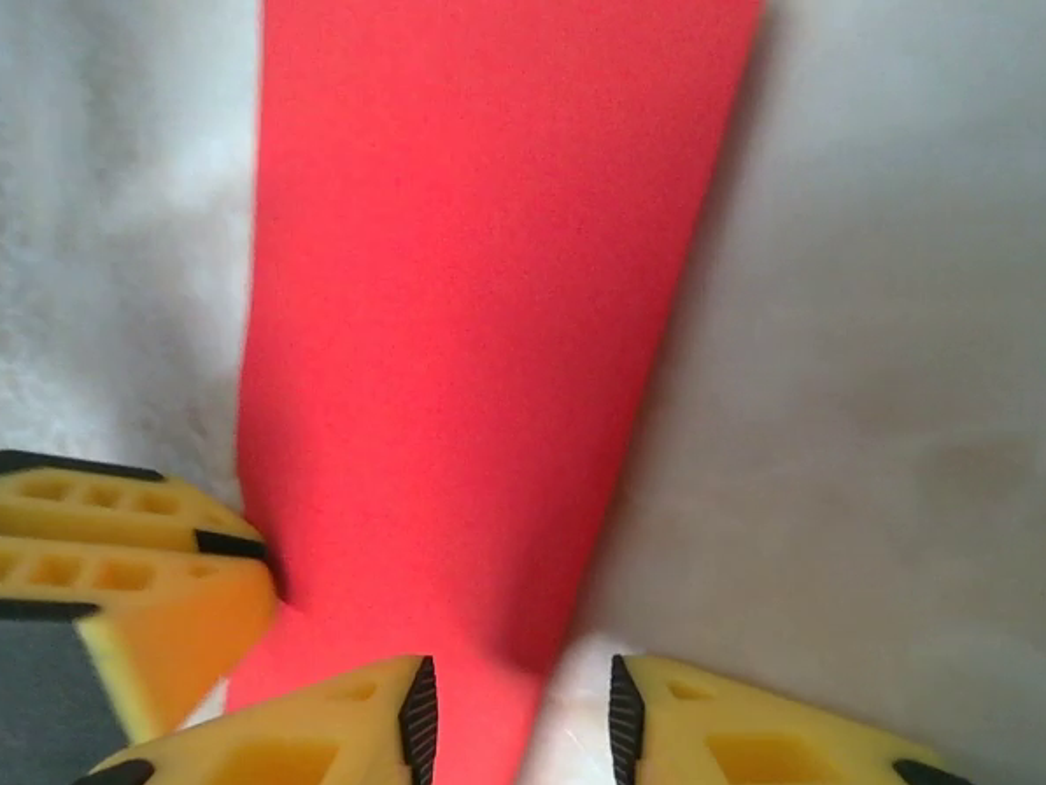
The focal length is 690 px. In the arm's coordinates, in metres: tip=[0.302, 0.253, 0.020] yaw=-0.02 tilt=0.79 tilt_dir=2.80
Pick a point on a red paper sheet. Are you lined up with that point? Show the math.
Red paper sheet: at (487, 167)
Where the gripper would land if lowered straight down: (574, 657)
Gap right in the picture ≈ -0.015 m
Gap up in the picture ≈ 0.069 m
Picture right, in the arm's axes = (cos(yaw), sin(yaw)) = (cos(-0.02), sin(-0.02)) = (1.000, -0.020)
Picture up, in the arm's axes = (-sin(yaw), cos(yaw)) = (0.020, 1.000)
Move = gap right × picture right + gap up × picture up = -0.015 × (1.000, -0.020) + 0.069 × (0.020, 1.000) = (-0.014, 0.069) m
Goal = tip + move = (0.302, 0.253) + (-0.014, 0.069) = (0.288, 0.322) m
Distance to move = √((-0.014)² + 0.069²) = 0.070 m
Lined up (within 0.02 m)? 0.070 ≥ 0.02, so no
